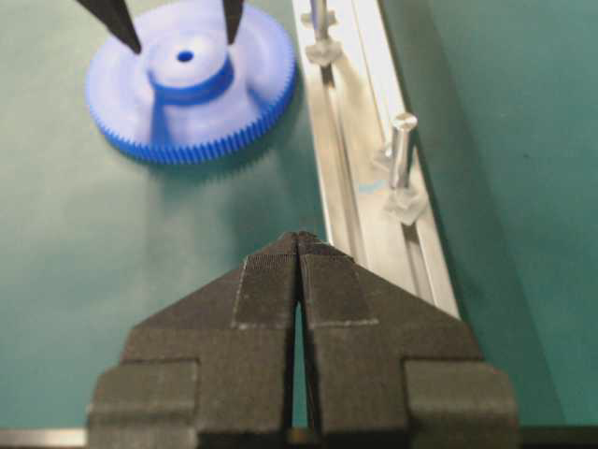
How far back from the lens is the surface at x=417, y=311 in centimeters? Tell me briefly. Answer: Maybe 10.1 cm.
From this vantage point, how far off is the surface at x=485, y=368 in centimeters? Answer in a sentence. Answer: Its depth is about 8.1 cm.
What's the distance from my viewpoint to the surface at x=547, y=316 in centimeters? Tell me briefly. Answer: 31.7 cm, roughly.
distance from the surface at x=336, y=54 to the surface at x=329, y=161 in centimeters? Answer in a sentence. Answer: I'd say 7.9 cm.
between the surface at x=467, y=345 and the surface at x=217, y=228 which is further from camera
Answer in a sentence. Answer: That would be the surface at x=217, y=228.
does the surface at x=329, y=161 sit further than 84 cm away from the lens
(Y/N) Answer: N
